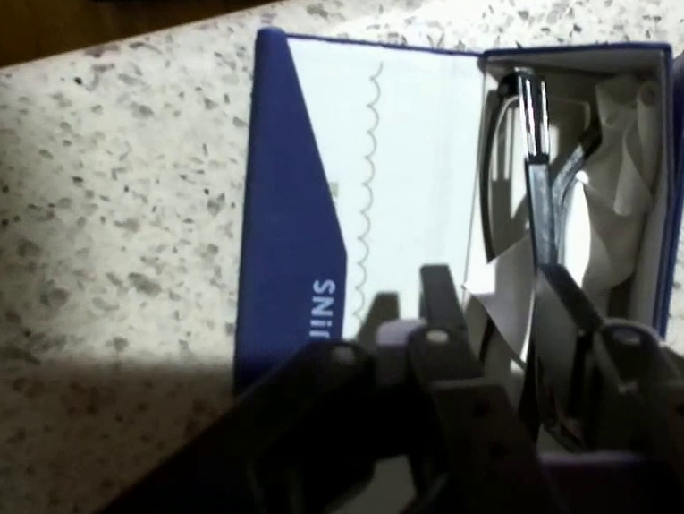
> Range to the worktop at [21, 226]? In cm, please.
Approximately 21.0cm
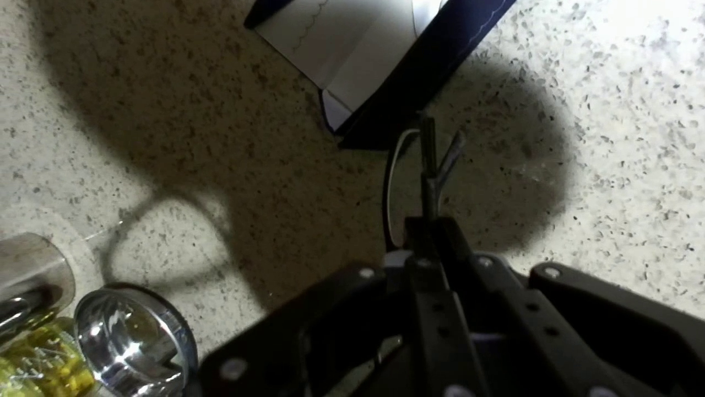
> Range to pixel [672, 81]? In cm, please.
Approximately 21.4cm
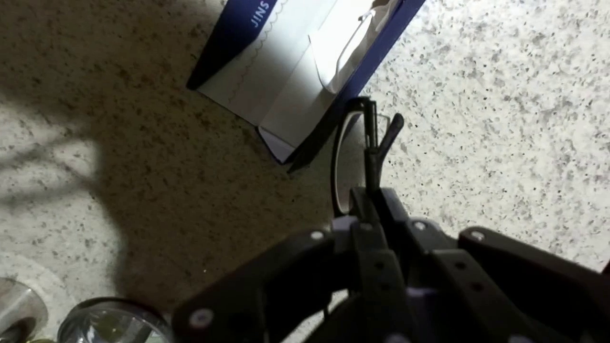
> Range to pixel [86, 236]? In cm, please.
Approximately 39.5cm
